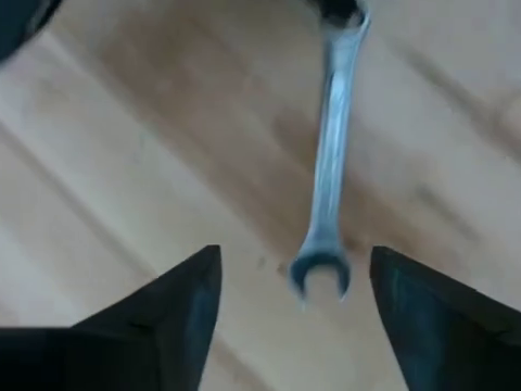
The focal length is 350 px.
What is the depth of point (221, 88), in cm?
15.5
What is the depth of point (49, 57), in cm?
16.1
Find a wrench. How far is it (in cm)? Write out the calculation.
Pixel: (321, 251)
Opposite edges: (319, 266), (338, 25)
Span in pixels = sqrt((338 - 319)**2 + (266 - 25)**2) = 242 px
Real span ~ 10.5 cm
Depth = focal length * real span / span in pixels = 350 * 10.5 / 242 = 15.2 cm
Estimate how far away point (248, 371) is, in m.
0.171
